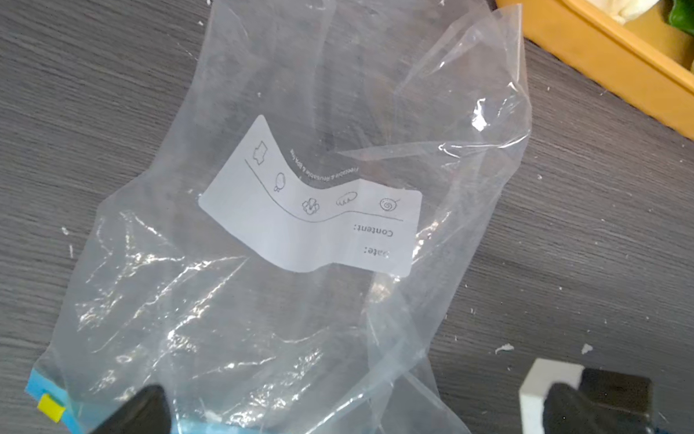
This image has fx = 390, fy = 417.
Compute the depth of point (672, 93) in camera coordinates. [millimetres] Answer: ~286 millimetres
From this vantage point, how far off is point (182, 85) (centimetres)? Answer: ~23.5 centimetres
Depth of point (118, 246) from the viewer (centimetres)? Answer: ~22.5 centimetres
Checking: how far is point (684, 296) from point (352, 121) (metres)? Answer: ~0.323 metres
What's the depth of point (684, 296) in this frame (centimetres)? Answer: ~34.0 centimetres
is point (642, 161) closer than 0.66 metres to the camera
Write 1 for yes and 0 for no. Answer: 1
